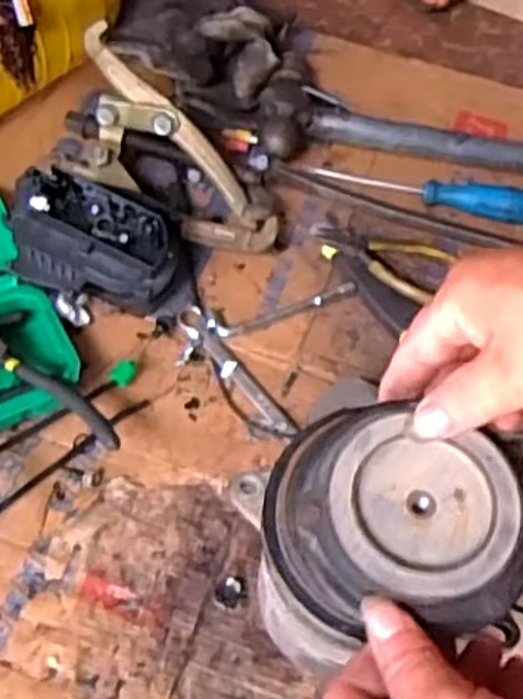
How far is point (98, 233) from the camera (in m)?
0.585
